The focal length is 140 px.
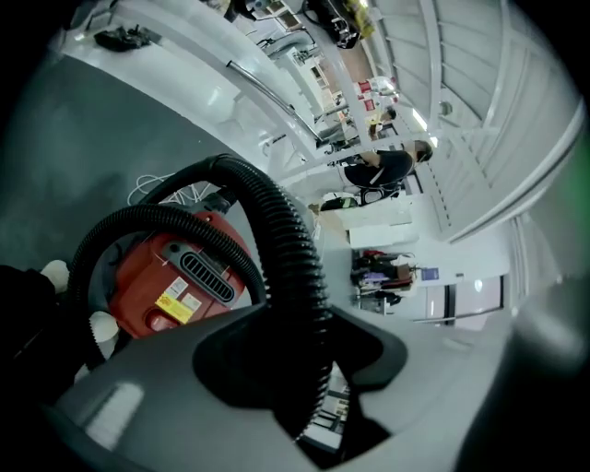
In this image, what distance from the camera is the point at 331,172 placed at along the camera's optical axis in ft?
3.991

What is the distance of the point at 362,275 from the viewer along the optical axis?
122.36 inches

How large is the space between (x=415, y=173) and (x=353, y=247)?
346.2cm

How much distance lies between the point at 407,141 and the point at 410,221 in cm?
312.9

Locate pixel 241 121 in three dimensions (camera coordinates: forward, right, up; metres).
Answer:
(0.932, -0.490, 0.986)

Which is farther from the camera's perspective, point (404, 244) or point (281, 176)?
point (404, 244)

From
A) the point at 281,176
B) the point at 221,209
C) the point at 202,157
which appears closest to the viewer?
the point at 221,209

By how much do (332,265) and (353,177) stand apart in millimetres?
1351

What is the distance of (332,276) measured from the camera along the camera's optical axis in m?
2.026

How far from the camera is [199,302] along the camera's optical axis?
7.65 inches

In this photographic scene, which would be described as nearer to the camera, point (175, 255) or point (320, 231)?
point (175, 255)

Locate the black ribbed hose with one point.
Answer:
(281, 230)

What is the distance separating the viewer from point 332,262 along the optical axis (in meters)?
2.095

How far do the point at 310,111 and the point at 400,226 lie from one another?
3.357m

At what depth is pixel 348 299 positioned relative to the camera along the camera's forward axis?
2764 millimetres

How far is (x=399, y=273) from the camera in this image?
2725mm

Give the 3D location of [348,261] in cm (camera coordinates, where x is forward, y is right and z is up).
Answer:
(302.2, 109.3, -55.9)

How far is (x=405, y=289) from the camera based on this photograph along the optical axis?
8.944 ft
